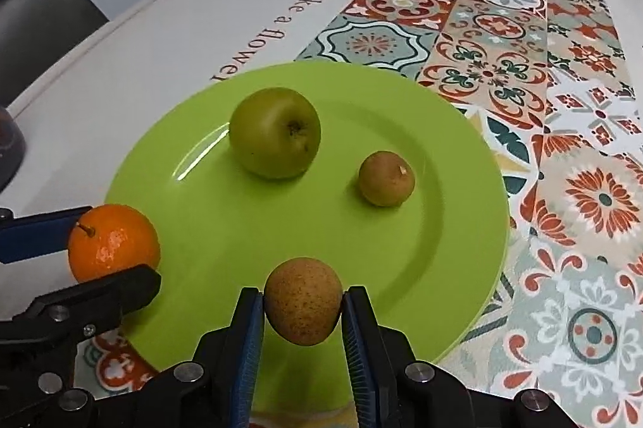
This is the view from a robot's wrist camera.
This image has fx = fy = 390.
With pixel x increasing to the right, is the image centre's x minus the green plate located at (461,201)'s x-coordinate negative or positive?
Answer: negative
Does nudging the orange located at (113,242) on its right side, as the camera sees it, move it closer or farther, relative to the green apple located at (274,132)?
Answer: farther
A tight bounding box around the small brown speckled fruit located at (303,300) must grow to also include the orange located at (113,242). Which side edge has to be pushed outward, the right or left one?
Answer: left
Would a gripper nudging the green plate located at (461,201) straight to the image's closest side edge push it right or left?
Answer: right
